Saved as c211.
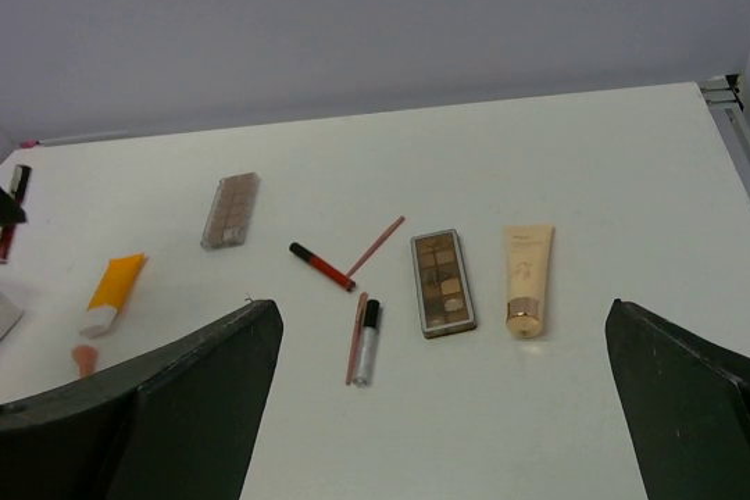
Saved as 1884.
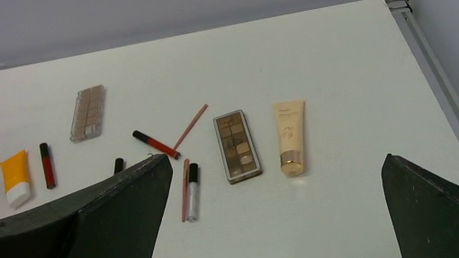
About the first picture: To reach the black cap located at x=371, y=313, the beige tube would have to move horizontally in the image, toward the left.
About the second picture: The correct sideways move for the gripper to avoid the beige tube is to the left.
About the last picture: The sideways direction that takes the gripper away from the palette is right.
